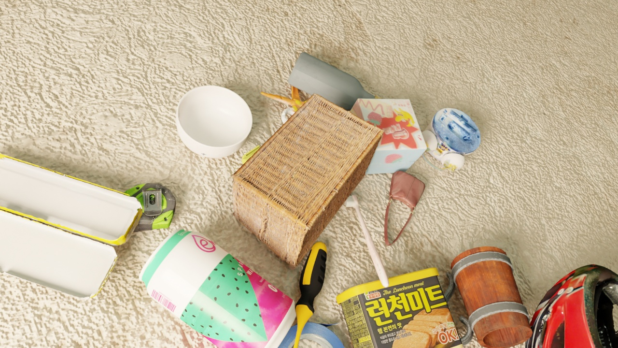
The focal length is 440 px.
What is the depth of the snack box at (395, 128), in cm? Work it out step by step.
Edges: (357, 99), (406, 170)
Physical size ≈ 13.4 cm
Size in the image = √((406 - 357)² + (170 - 99)²) = 86 px
Depth = focal length · physical size / size in the image = 440 · 13.4 / 86 = 68.6 cm
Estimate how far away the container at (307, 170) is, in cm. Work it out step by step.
Edges: (349, 111), (255, 236)
Physical size ≈ 20.7 cm
Size in the image = √((349 - 255)² + (236 - 111)²) = 156 px
Depth = focal length · physical size / size in the image = 440 · 20.7 / 156 = 58.4 cm
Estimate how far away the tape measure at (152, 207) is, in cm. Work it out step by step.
Edges: (125, 192), (172, 192)
Physical size ≈ 5.9 cm
Size in the image = 172 - 125 = 47 px
Depth = focal length · physical size / size in the image = 440 · 5.9 / 47 = 55.2 cm
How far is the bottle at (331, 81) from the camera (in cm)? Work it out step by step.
Edges: (296, 60), (373, 98)
Physical size ≈ 14.2 cm
Size in the image = √((373 - 296)² + (98 - 60)²) = 86 px
Depth = focal length · physical size / size in the image = 440 · 14.2 / 86 = 72.7 cm
